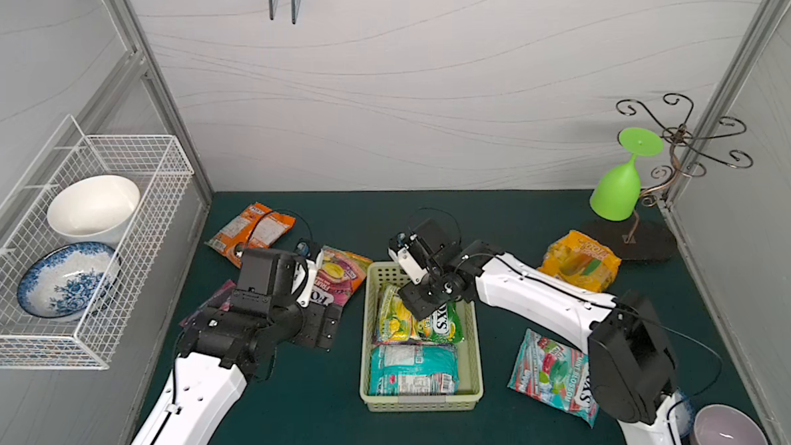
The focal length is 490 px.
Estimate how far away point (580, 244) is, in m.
1.087
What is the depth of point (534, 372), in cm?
91.4
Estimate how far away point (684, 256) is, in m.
1.154
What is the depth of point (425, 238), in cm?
73.9
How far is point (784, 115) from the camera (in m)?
0.912
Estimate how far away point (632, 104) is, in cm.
94.3
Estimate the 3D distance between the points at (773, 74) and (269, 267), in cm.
99.7
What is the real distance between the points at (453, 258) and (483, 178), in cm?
60.2
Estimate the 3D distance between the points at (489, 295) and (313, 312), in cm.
24.9
